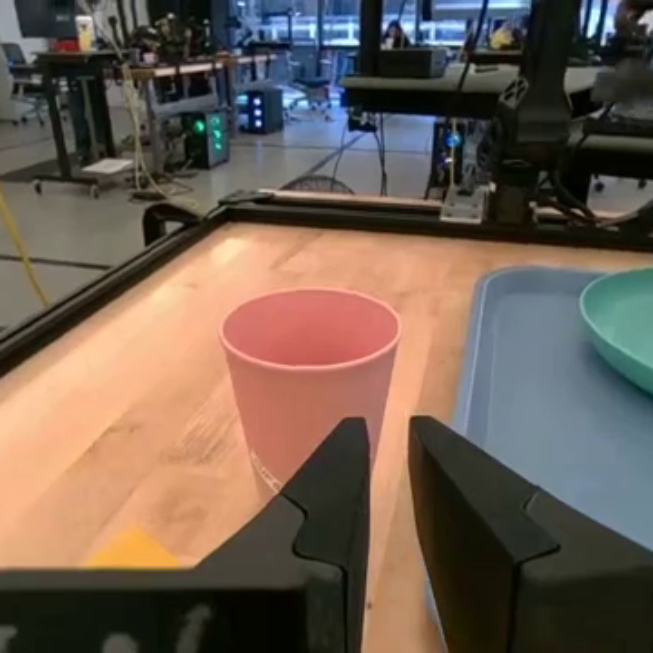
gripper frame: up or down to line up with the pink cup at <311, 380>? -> down
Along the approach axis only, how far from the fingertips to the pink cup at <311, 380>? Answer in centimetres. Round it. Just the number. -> 12
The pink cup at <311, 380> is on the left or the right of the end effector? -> left
